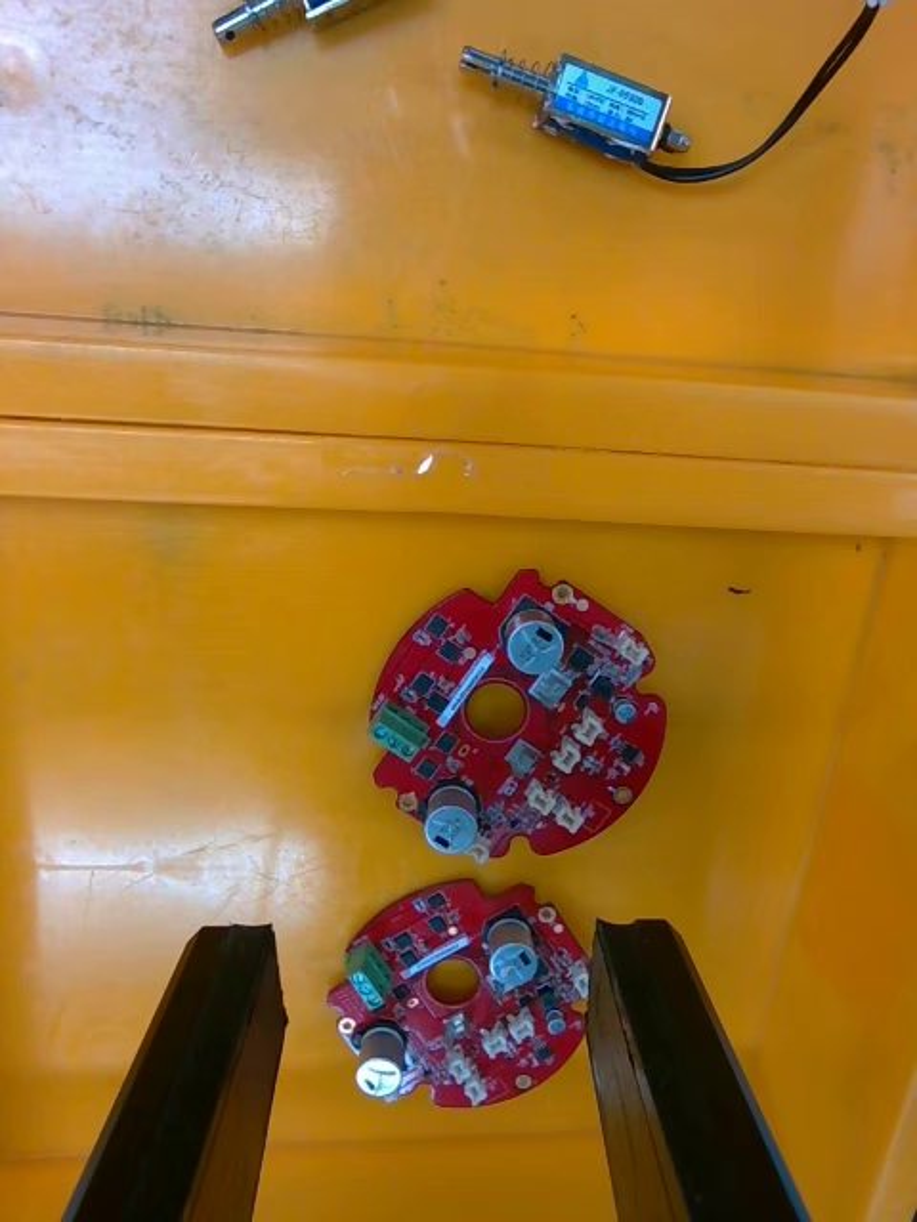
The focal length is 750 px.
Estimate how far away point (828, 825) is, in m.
0.267
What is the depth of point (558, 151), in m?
0.197
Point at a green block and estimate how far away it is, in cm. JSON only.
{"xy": [400, 732], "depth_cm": 22.6}
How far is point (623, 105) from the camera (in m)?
0.181
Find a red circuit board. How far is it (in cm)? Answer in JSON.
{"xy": [405, 936], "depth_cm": 26.4}
